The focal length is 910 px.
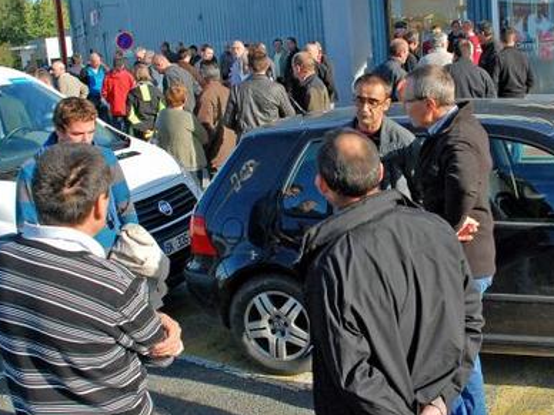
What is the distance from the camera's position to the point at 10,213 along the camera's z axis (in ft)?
21.0

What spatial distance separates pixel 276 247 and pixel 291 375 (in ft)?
2.66

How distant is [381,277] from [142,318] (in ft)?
2.27

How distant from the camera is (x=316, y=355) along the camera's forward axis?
8.84 ft

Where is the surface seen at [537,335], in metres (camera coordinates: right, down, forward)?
(1.44, 0.71, 4.92)

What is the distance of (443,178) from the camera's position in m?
4.03

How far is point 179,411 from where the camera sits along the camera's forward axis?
5298mm

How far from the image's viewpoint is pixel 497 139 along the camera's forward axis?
16.3 ft

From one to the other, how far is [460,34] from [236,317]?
8274 millimetres

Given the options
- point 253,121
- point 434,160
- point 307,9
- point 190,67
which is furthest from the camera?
point 307,9

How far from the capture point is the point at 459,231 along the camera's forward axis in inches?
155

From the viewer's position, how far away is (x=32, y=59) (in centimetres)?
5443

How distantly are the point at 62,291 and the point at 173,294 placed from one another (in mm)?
5046

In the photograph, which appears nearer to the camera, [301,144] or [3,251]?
[3,251]

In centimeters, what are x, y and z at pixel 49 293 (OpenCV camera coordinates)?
(-61, 23, 251)

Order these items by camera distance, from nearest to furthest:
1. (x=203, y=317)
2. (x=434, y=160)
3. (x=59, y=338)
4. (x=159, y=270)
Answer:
1. (x=59, y=338)
2. (x=159, y=270)
3. (x=434, y=160)
4. (x=203, y=317)

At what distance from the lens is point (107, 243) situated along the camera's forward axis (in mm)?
4831

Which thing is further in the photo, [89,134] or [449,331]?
[89,134]

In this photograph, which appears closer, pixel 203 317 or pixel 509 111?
pixel 509 111

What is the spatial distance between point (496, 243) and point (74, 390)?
2.89m

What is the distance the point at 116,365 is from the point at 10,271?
15.4 inches

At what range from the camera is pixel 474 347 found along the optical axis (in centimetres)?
288

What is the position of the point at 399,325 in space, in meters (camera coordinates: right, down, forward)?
(0.35, 0.34, 2.57)
